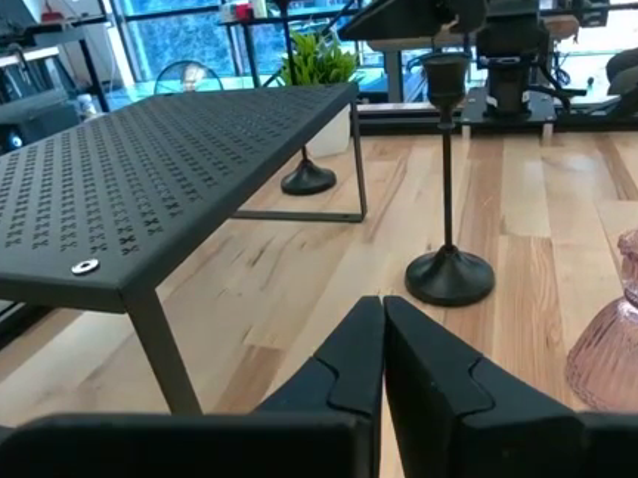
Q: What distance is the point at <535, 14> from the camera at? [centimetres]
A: 58.6cm
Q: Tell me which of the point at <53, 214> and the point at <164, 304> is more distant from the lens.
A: The point at <164, 304>
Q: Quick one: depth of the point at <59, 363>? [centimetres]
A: 36.0cm
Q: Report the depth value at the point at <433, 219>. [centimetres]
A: 48.4cm
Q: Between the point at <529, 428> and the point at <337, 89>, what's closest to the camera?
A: The point at <529, 428>
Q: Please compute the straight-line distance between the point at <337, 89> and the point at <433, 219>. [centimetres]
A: 16.4cm
